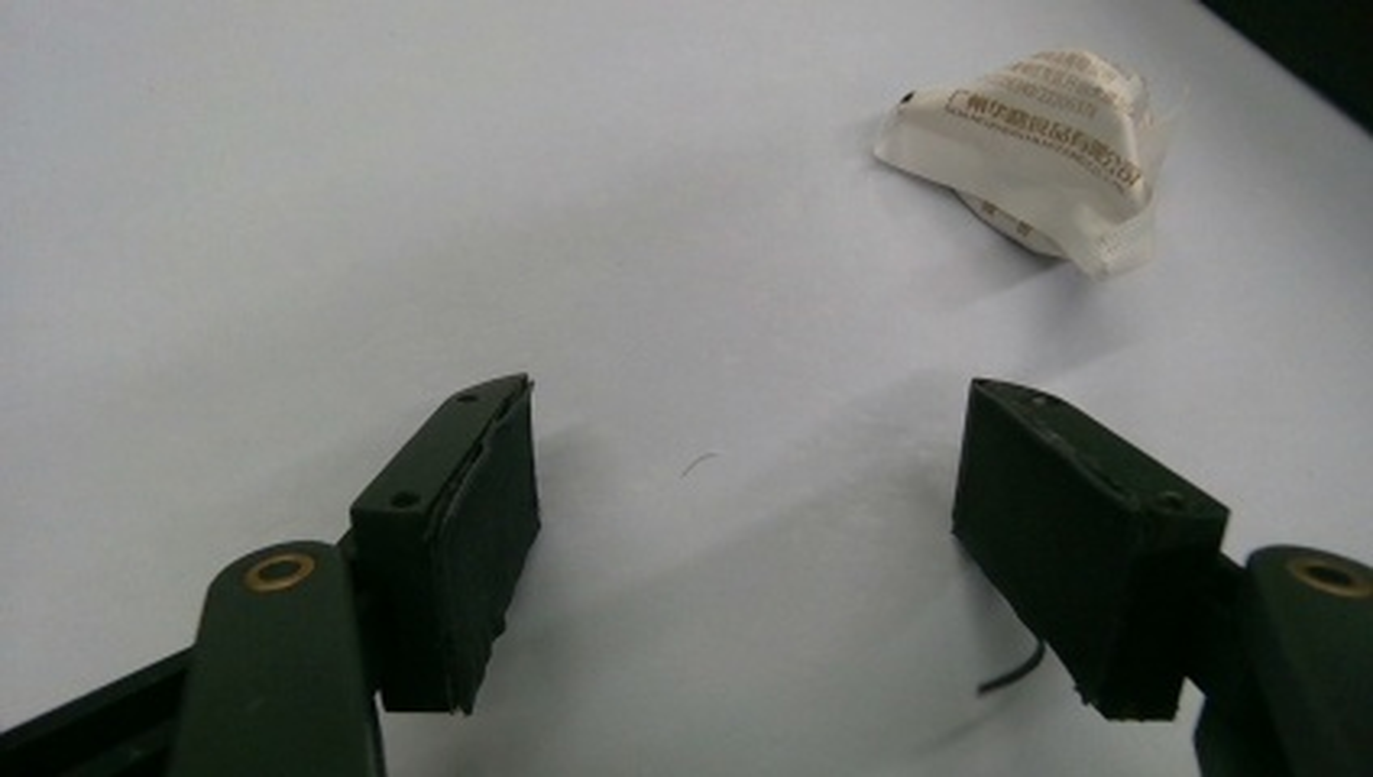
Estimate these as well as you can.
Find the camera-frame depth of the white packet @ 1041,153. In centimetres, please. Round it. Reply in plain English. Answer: 11 cm, roughly.
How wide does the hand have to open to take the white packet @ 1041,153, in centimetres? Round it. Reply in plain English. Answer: 4 cm wide.
